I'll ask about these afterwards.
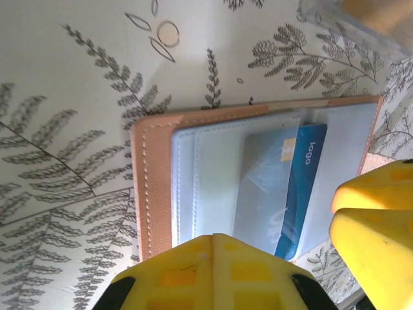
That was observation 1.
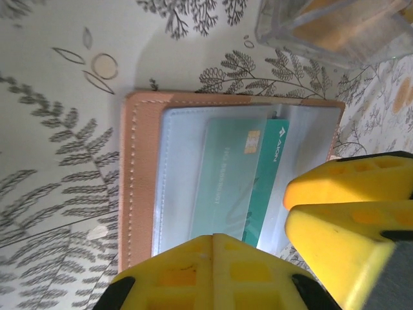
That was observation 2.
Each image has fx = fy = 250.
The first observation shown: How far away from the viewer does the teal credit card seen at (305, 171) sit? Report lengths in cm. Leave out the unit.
13.1
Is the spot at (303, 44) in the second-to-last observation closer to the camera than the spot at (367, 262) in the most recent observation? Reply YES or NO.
NO
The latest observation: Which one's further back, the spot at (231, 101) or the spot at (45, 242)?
spot at (231, 101)
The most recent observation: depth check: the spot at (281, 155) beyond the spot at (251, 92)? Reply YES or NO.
YES
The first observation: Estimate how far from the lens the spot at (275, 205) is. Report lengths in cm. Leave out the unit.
12.8
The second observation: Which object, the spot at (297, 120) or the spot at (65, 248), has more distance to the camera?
spot at (297, 120)
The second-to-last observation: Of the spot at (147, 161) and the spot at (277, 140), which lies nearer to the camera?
spot at (147, 161)
